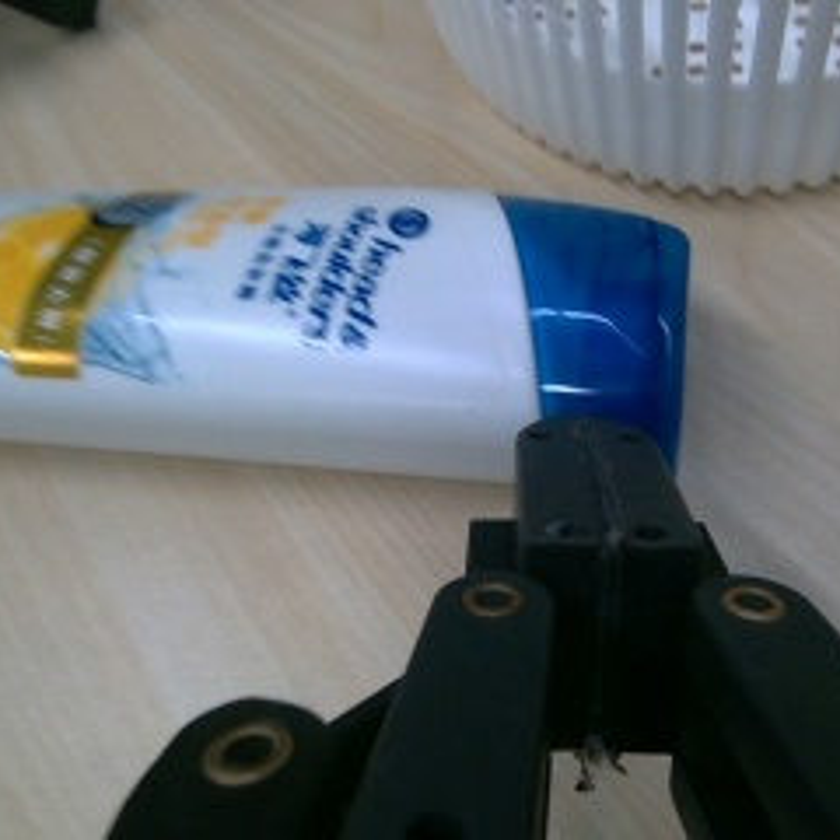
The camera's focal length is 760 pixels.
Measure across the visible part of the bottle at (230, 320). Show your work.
True size ≈ 5.0 cm
Edges: (222, 455), (239, 190)
Apparent size = √((239 − 222)² + (455 − 190)²) = 266 px
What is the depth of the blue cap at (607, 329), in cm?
11.6
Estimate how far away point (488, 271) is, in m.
0.12
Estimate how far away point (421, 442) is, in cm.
12.7
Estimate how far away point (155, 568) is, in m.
0.14
